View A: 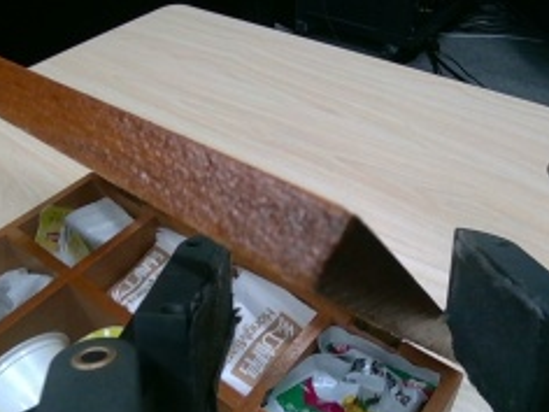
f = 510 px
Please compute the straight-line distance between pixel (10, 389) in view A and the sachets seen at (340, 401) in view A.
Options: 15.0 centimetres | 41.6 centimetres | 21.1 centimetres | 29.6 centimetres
15.0 centimetres
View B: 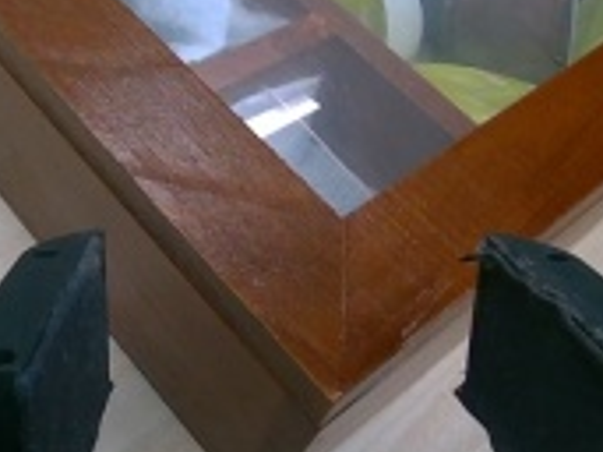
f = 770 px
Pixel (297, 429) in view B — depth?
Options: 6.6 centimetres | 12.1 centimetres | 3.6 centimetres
12.1 centimetres
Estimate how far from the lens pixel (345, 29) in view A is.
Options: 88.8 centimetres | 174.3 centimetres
174.3 centimetres
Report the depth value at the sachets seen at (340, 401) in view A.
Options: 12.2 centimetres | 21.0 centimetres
21.0 centimetres
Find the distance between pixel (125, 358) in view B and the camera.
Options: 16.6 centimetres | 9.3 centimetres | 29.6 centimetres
16.6 centimetres
